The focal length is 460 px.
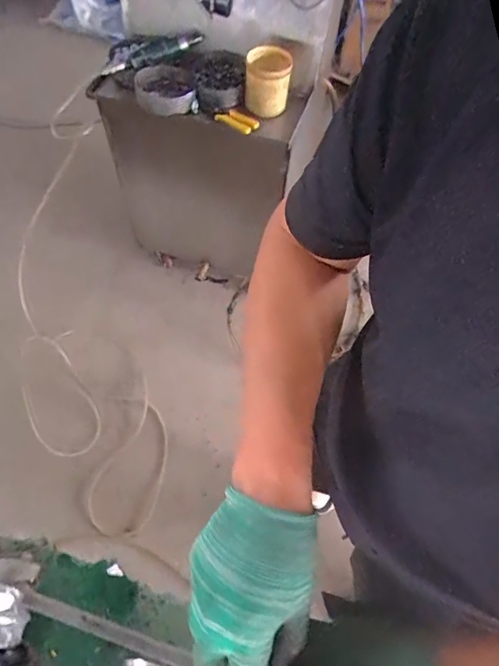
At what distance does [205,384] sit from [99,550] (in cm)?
60.7

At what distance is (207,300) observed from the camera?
1741mm

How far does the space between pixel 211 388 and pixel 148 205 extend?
66.2 centimetres

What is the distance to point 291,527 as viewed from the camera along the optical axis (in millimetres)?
324

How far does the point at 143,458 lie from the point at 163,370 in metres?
0.308

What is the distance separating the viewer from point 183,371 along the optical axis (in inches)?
63.76

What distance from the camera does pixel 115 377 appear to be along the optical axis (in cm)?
157.8

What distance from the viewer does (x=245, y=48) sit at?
1071 mm

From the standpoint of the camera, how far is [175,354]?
5.374ft

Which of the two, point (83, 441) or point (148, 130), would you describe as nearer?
point (148, 130)

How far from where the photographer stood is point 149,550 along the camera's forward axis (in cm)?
133.9

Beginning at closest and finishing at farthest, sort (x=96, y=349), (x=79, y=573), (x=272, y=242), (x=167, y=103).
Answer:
(x=272, y=242) → (x=167, y=103) → (x=79, y=573) → (x=96, y=349)

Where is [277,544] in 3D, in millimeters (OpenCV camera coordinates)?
(19, 148, 319)

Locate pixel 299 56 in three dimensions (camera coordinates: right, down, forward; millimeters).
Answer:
(115, -634, 1045)

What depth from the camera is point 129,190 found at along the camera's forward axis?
1393 mm

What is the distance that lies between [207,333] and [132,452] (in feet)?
1.644

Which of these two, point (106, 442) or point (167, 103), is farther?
point (106, 442)

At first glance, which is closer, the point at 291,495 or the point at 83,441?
the point at 291,495

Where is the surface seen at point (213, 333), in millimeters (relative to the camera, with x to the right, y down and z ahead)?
(-135, 1, 1691)

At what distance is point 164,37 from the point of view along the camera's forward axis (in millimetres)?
1089

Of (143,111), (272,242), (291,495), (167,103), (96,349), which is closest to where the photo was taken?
(291,495)

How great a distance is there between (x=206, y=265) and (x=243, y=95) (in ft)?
2.033

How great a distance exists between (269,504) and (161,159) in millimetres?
1253
